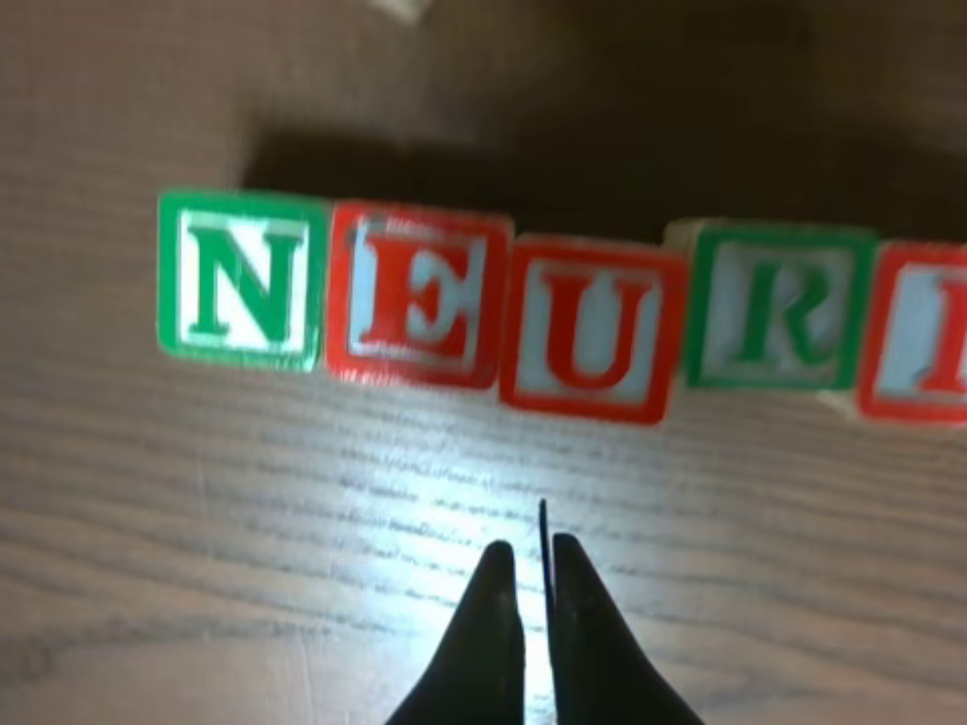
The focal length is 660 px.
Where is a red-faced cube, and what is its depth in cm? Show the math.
Position in the image: (597, 291)
Endpoints: (584, 415), (603, 243)
Size in pixels = sqrt((603 - 584)^2 + (415 - 243)^2) = 173 px
Real size: about 3.0 cm
Depth = focal length * real size / size in pixels = 660 * 3.0 / 173 = 11.4 cm
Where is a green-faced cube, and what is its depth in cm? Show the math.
Position in the image: (244, 240)
Endpoints: (235, 365), (246, 194)
Size in pixels = sqrt((246 - 235)^2 + (365 - 194)^2) = 171 px
Real size: about 2.9 cm
Depth = focal length * real size / size in pixels = 660 * 2.9 / 171 = 11.2 cm
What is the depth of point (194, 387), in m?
0.15
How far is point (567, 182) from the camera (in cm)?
13.6
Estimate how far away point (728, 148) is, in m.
0.13
